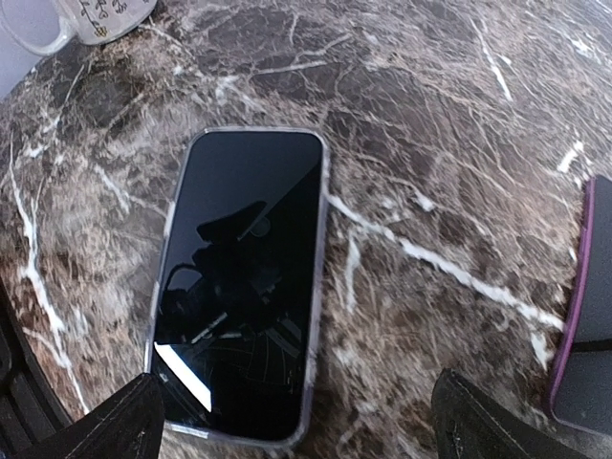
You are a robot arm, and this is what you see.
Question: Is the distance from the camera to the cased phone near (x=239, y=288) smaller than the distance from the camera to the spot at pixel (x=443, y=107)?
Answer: yep

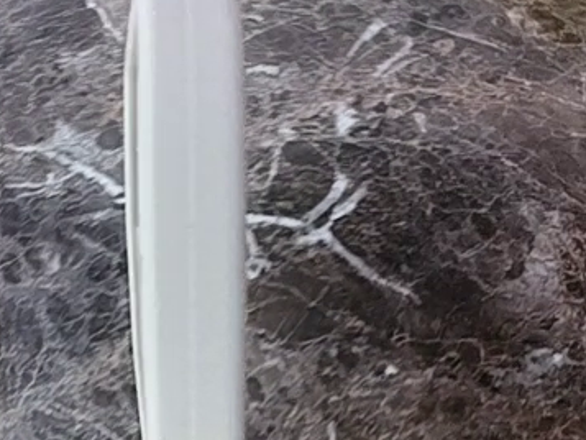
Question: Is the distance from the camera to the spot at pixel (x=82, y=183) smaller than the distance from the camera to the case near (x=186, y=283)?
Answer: nope

